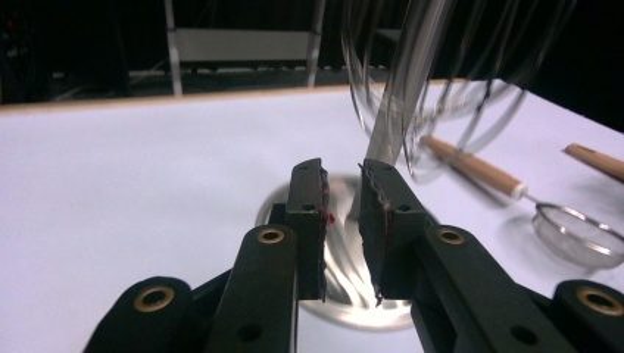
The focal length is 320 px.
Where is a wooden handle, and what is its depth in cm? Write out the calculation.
Location: (468, 165)
Endpoints: (423, 140), (523, 193)
Size in the image = √((523 − 423)² + (193 − 140)²) = 113 px
Physical size ≈ 11.5 cm
Distance from the camera = focal length × physical size ÷ size in the image = 320 × 11.5 ÷ 113 = 32.6 cm
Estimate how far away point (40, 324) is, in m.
0.158
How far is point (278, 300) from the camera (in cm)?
5.4
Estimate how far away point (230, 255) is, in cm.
20.8
